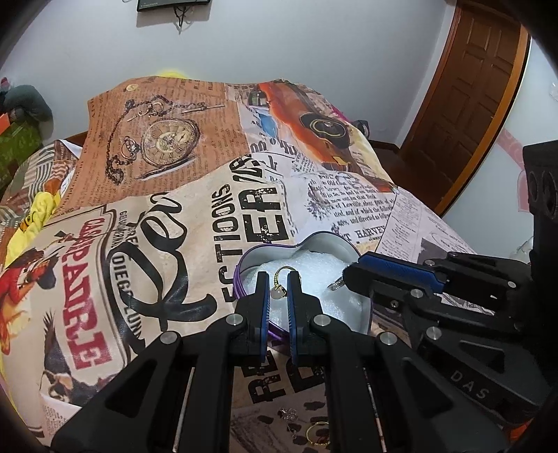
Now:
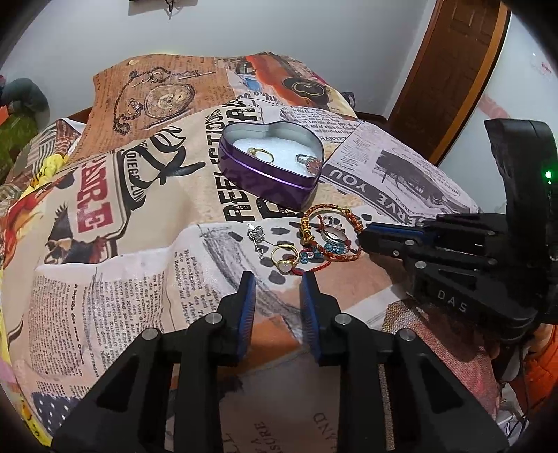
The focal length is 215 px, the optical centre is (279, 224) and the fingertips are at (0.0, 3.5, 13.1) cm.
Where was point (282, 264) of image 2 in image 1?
[317, 443]
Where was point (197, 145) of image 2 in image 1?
[202, 262]
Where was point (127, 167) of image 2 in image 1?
[115, 279]
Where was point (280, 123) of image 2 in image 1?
[313, 237]
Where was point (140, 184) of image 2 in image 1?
[135, 306]
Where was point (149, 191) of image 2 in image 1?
[148, 324]
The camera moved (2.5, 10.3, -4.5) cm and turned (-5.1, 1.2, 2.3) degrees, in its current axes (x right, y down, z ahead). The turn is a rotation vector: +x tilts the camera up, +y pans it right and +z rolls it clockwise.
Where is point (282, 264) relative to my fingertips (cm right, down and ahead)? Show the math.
Match in image 1: (317, 443)
Lens distortion: too large to triangulate
Estimated depth: about 13.7 cm
Right of the camera = (x - centre x) * depth / focal length = (282 - 279) * 13.7 / 215 = 0.2 cm
Down from the camera = (y - centre y) * depth / focal length = (264 - 224) * 13.7 / 215 = 2.5 cm
Offset = (right, down, depth) - fingertips = (0.2, 2.5, 13.7) - (0.0, 3.5, 13.1) = (0.2, -1.0, 0.6) cm
Is that point where the fingertips would close? maybe
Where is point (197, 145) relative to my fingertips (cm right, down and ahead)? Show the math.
Match in image 1: (202, 262)
Lens distortion: too large to triangulate
Estimated depth: about 20.8 cm
Right of the camera: about -8.9 cm
Down from the camera: about -8.5 cm
Offset = (right, down, depth) - fingertips = (-8.9, -8.5, 20.8) - (0.0, 3.5, 13.1) = (-8.9, -12.0, 7.7) cm
Is that point where the fingertips would close? no
